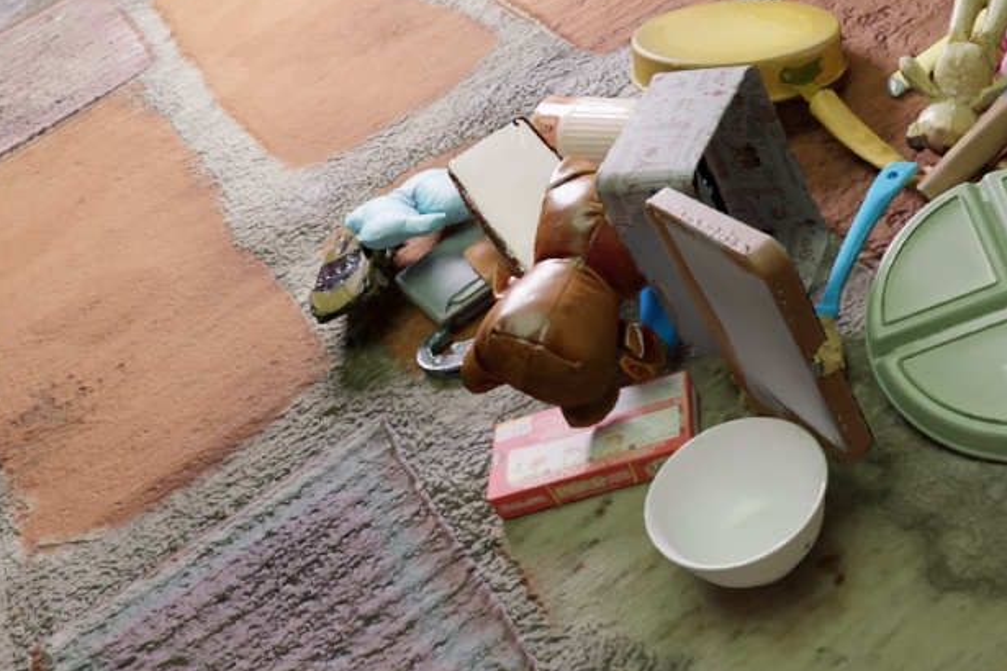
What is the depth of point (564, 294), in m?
1.022
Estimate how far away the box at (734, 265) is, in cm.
98.9
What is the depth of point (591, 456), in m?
1.058
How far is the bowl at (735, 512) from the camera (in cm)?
93.8
